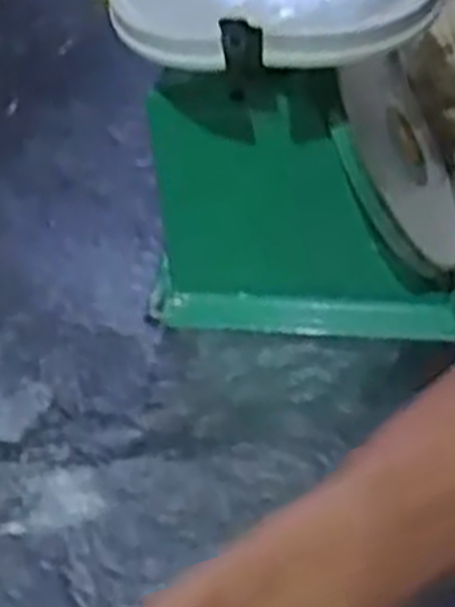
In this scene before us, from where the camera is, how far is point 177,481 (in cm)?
73.7

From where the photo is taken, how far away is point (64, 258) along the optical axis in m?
0.935

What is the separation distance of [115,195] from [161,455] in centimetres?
32.8

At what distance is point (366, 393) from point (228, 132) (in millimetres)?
219

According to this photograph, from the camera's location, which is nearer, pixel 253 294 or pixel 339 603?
pixel 339 603

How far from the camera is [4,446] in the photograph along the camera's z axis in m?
0.776

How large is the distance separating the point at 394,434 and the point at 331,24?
0.334m

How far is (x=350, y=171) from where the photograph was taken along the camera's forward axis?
73.5cm

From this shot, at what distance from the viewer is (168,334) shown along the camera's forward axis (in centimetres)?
83.9

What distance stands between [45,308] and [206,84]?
0.856 feet

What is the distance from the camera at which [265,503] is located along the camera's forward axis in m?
0.721

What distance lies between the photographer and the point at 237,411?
77.4 cm

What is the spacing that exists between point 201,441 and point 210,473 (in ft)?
0.089

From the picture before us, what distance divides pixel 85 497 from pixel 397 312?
0.279 m

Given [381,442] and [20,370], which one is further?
[20,370]

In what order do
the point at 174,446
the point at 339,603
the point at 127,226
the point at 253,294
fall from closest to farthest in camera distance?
the point at 339,603 < the point at 174,446 < the point at 253,294 < the point at 127,226

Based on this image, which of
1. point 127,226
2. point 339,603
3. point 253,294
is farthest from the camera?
point 127,226

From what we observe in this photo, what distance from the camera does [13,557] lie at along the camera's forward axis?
712 millimetres

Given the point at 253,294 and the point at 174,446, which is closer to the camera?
the point at 174,446

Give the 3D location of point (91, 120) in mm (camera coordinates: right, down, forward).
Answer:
(-145, -195, 1113)

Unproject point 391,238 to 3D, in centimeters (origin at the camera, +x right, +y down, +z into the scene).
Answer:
(12.3, -4.8, 77.6)

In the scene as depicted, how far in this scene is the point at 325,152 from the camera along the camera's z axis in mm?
764

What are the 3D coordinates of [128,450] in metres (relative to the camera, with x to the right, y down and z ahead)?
(-0.071, 0.105, 0.760)
